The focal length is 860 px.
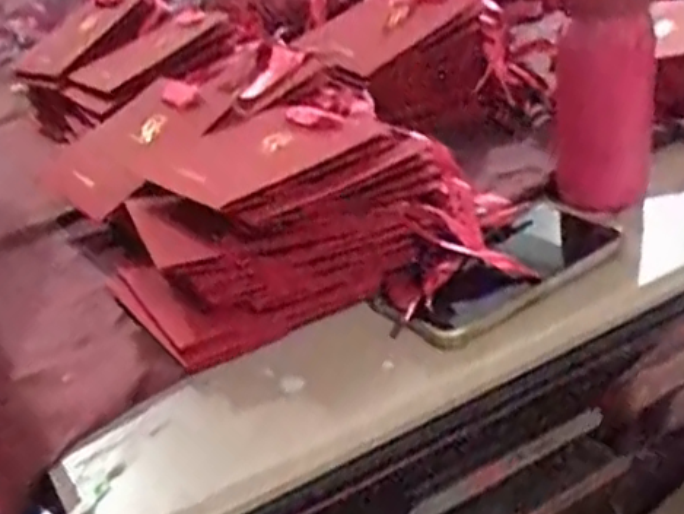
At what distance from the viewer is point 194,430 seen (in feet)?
1.497

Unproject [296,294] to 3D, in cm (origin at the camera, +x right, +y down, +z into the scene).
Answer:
(-2.8, 2.3, 53.7)

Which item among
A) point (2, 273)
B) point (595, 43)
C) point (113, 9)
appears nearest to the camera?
point (595, 43)

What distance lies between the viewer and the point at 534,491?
52.6cm

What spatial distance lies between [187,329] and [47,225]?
0.785 ft

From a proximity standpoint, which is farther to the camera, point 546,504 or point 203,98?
point 203,98

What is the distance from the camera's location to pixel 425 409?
1.519 feet

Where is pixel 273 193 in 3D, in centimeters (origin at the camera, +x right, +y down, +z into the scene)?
(-4.1, -3.8, 51.8)

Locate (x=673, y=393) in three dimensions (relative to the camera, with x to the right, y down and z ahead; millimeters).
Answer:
(218, 90, 562)

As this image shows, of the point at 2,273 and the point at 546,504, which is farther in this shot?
the point at 2,273

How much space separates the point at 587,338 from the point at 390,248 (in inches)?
5.33

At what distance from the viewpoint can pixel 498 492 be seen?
51.0cm

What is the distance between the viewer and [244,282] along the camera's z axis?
0.519 m

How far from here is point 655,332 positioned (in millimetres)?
537

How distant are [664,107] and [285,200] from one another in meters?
0.361

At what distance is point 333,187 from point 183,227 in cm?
13.5

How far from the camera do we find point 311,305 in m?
0.543

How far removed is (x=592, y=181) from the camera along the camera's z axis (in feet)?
1.995

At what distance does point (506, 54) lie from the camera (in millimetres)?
788

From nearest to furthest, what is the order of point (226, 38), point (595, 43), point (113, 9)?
point (595, 43) → point (226, 38) → point (113, 9)

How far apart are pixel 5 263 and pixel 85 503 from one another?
305 millimetres

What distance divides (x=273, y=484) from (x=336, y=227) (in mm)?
181

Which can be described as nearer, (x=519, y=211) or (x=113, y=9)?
(x=519, y=211)
